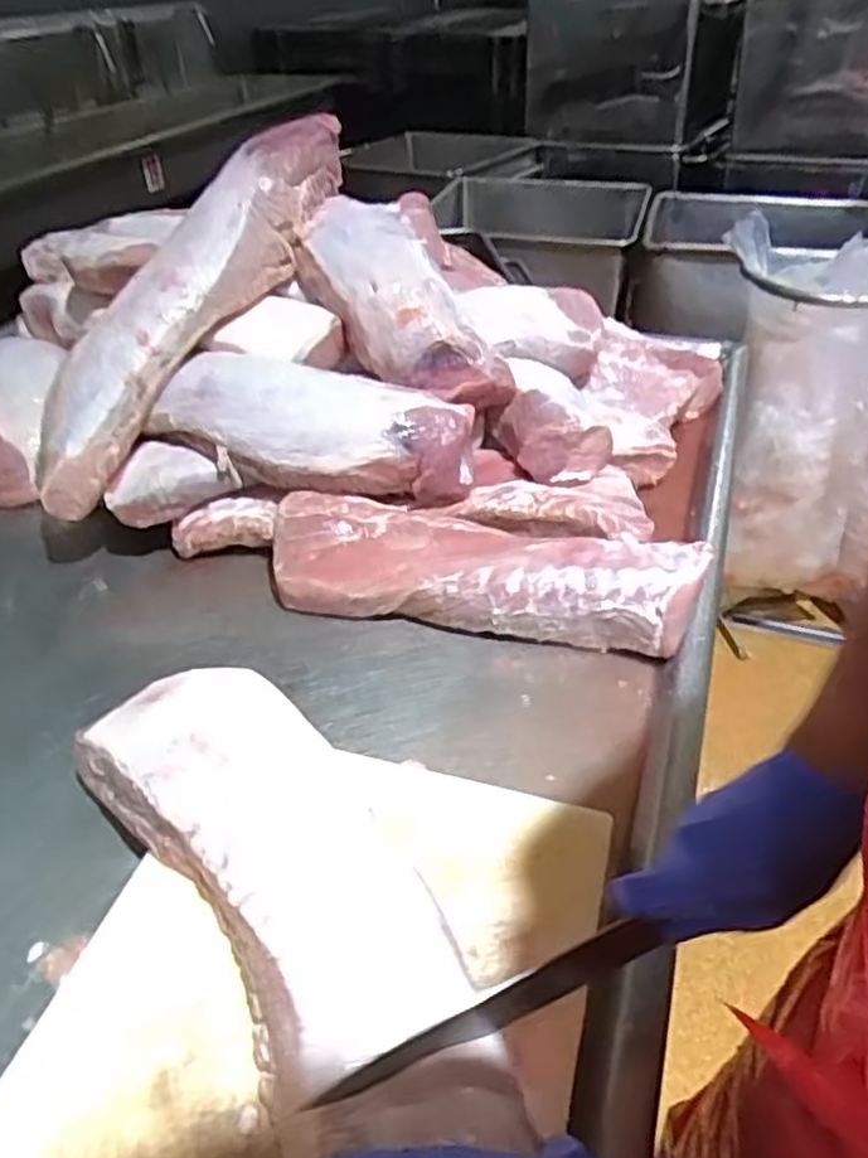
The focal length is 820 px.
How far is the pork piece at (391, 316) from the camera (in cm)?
87.7
